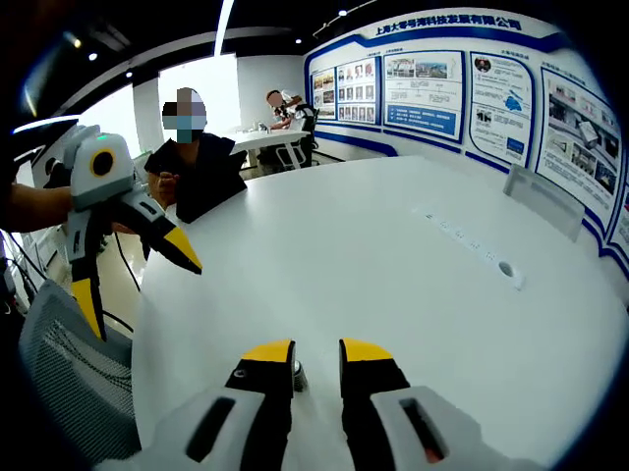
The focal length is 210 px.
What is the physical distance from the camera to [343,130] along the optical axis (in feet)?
10.631

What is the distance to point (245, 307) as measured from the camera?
9.57 inches

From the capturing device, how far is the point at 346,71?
248.7cm

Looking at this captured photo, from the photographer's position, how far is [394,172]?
2.242 feet

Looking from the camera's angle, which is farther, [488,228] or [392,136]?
[392,136]

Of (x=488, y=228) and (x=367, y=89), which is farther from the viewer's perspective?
(x=367, y=89)

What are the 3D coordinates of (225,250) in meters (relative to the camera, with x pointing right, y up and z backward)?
(-0.164, -0.014, -0.342)

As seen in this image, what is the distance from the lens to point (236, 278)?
11.29 inches

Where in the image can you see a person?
[198, 167]

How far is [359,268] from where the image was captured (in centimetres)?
29.6

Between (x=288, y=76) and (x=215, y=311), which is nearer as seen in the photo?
(x=215, y=311)

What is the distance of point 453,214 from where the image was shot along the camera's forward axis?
1.403ft

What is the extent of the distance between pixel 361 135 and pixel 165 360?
3405 millimetres

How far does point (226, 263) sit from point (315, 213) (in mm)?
212

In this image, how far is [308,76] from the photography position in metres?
3.454

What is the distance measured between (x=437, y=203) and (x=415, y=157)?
611 millimetres

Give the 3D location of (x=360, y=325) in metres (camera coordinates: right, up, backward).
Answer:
(0.047, -0.093, -0.219)

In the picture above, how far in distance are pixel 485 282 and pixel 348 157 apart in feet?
11.703
